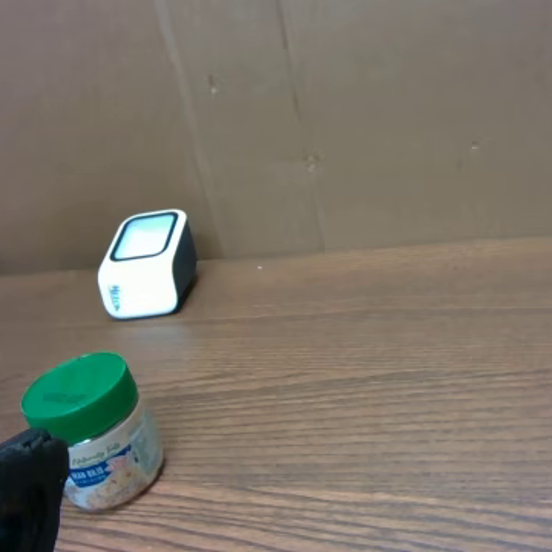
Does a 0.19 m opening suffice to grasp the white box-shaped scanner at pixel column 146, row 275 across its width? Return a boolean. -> true
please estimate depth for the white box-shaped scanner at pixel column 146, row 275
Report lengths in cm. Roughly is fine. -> about 55 cm
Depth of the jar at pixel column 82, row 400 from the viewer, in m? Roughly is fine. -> about 0.30 m
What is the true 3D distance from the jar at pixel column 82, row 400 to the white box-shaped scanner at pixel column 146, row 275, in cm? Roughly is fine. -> about 27 cm
